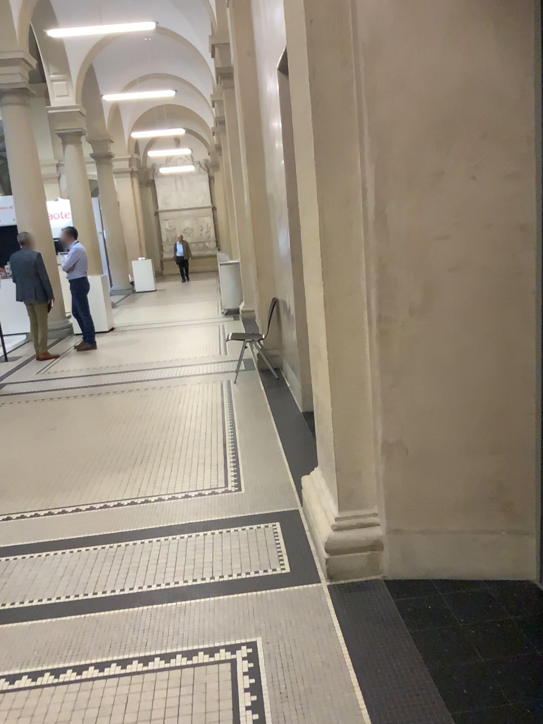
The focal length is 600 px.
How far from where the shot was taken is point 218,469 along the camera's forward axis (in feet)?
13.1

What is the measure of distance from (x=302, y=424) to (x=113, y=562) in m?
1.96

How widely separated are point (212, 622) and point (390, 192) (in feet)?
5.95

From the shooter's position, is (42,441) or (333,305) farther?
(42,441)

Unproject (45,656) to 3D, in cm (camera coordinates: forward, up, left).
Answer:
(229, -112, 86)

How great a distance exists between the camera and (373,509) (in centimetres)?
267

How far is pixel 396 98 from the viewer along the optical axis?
86.8 inches

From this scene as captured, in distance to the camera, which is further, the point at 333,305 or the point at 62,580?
the point at 62,580

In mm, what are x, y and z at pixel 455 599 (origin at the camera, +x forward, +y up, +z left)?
(2420, -961, -732)

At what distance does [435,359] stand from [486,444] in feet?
1.34

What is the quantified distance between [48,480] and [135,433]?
93 cm

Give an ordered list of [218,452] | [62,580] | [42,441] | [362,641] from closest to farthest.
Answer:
1. [362,641]
2. [62,580]
3. [218,452]
4. [42,441]

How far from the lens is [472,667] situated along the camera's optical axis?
2.04 metres

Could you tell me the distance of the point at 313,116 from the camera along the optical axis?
2.34 m

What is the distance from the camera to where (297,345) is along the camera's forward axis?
4723mm

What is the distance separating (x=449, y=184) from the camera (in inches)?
88.2

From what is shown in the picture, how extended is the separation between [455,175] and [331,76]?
23.9 inches

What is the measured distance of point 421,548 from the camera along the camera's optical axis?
2.58m

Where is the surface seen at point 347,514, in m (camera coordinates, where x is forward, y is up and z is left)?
(2.69, -0.69, -0.34)

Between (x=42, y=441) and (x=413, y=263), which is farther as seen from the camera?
(x=42, y=441)

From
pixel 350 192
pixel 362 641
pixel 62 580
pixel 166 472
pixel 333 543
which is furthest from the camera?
pixel 166 472

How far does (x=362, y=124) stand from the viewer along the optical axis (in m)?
2.27

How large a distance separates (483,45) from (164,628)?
8.13ft
